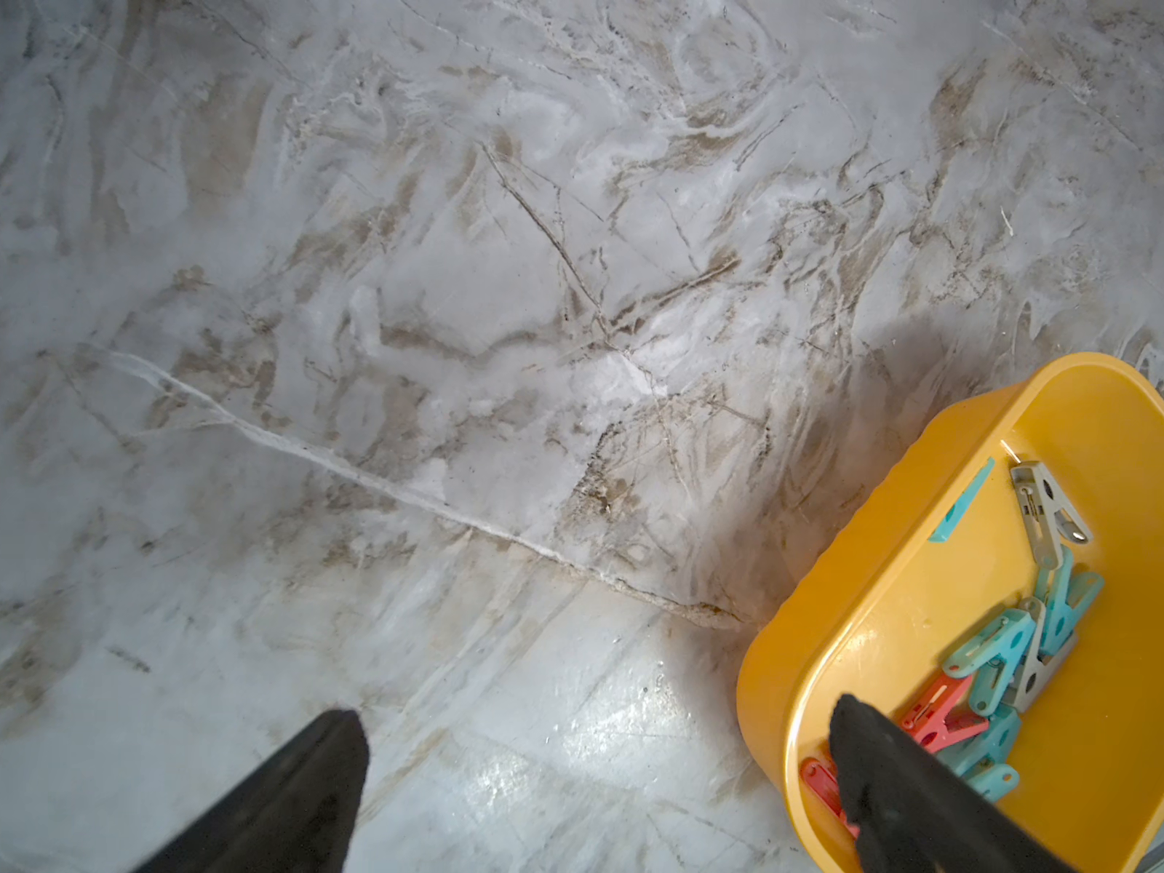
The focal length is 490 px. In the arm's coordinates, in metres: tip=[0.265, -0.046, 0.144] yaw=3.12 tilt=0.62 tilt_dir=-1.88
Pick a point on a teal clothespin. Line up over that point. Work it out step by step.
Teal clothespin: at (1069, 595)
Going straight down, the gripper lands at: (544, 602)
Gap right in the image ≈ 0.297 m
Gap up in the image ≈ -0.007 m
Image right, in the arm's axes = (cos(yaw), sin(yaw)) = (cos(3.12), sin(3.12)) = (-1.000, 0.022)
Image up, in the arm's axes = (-sin(yaw), cos(yaw)) = (-0.022, -1.000)
Move = gap right × image right + gap up × image up = 0.297 × (-1.000, 0.022) + (-0.007) × (-0.022, -1.000) = (-0.297, 0.014) m
Goal = tip + move = (0.265, -0.046) + (-0.297, 0.014) = (-0.032, -0.032) m
Distance to move = √((-0.297)² + 0.014²) = 0.297 m
Lined up before moving (within 0.02 m)? 0.297 ≥ 0.02, so no
